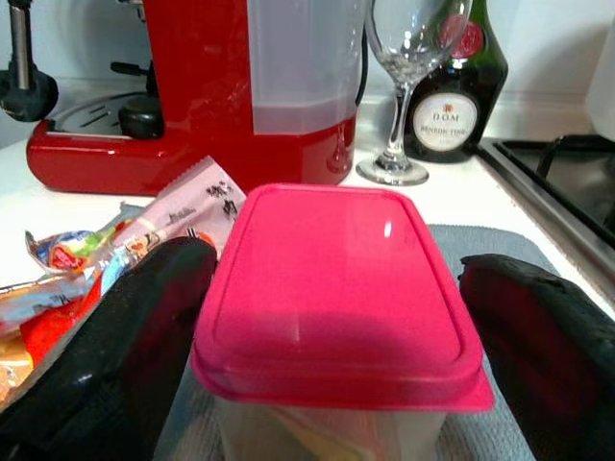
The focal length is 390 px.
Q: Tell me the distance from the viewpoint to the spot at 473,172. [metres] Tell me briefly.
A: Its depth is about 0.358m.
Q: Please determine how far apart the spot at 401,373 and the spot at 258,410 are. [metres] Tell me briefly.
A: roughly 0.028m
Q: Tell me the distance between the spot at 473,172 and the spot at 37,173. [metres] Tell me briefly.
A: It comes to 0.361m.
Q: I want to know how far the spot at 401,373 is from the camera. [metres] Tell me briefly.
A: The spot at 401,373 sits about 0.070m away.
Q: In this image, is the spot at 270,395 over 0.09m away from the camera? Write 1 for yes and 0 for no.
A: 0
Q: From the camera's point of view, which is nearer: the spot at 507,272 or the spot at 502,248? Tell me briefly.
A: The spot at 507,272 is in front.
